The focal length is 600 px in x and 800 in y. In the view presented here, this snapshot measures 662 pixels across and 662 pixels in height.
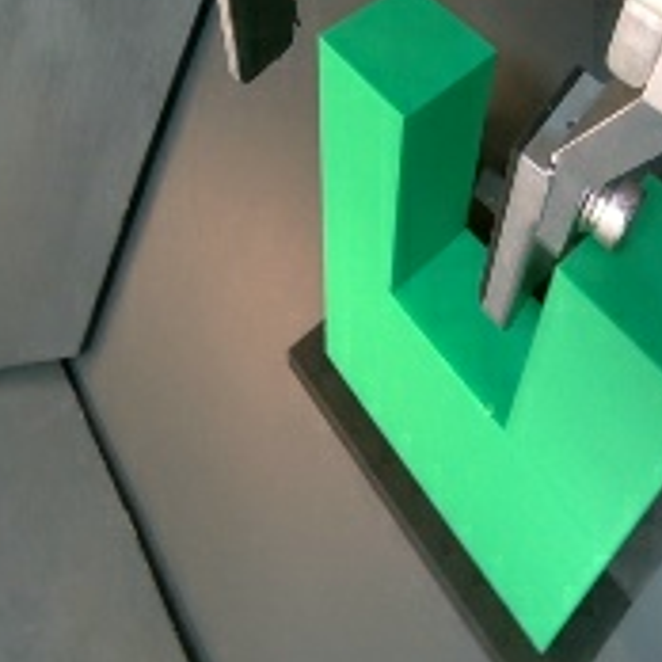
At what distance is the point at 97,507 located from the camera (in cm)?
33.9

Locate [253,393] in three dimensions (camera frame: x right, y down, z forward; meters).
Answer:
(-0.037, 0.022, 0.284)

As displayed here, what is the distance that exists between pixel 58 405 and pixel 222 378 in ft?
0.441

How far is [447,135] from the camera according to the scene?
139 mm

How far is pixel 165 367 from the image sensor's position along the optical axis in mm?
325

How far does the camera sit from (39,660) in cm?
30.6

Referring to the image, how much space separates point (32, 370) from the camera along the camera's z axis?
1.244 ft

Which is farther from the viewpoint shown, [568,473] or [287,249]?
[287,249]

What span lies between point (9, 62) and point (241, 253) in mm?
148

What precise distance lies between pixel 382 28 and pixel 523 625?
0.427ft

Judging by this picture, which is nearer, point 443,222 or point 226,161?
point 443,222

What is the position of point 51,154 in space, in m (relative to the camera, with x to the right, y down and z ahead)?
(-0.153, -0.073, 0.321)

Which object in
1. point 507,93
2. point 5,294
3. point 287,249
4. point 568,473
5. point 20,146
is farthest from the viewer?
point 5,294

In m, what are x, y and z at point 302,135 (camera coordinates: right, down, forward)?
(-0.013, -0.066, 0.264)

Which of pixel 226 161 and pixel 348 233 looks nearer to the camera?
pixel 348 233

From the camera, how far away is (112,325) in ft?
1.167

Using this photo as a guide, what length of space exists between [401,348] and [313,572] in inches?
4.84

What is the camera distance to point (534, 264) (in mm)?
129

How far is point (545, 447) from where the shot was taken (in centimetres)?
13.0

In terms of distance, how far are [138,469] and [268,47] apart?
236 mm

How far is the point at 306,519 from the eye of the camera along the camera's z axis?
264 mm

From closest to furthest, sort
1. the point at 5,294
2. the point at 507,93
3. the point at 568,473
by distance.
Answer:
the point at 568,473 → the point at 507,93 → the point at 5,294

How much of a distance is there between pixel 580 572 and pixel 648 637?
2.55 inches
